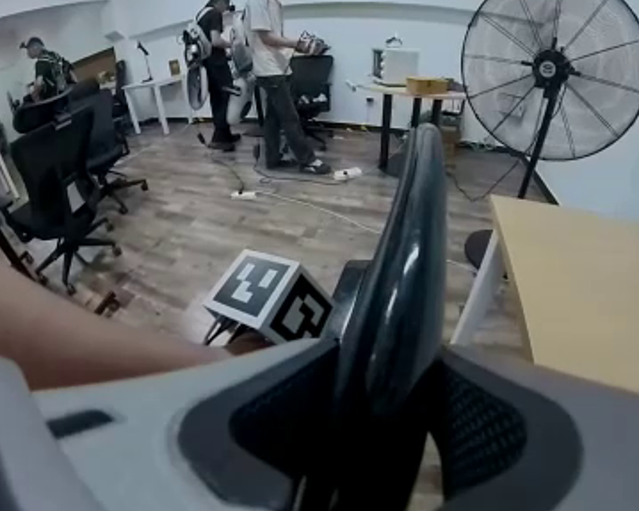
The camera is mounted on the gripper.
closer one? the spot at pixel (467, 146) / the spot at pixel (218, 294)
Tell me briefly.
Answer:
Looks like the spot at pixel (218, 294).
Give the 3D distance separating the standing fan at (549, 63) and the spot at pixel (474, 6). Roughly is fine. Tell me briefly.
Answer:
It comes to 2.2 meters.
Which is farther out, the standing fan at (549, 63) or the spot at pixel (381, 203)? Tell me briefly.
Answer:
It's the spot at pixel (381, 203).
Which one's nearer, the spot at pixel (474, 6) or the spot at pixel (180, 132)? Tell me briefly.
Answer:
That's the spot at pixel (474, 6).
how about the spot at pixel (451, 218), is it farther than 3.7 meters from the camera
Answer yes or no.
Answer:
No
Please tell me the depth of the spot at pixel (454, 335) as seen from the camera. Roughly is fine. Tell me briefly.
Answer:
The spot at pixel (454, 335) sits about 0.9 meters away.
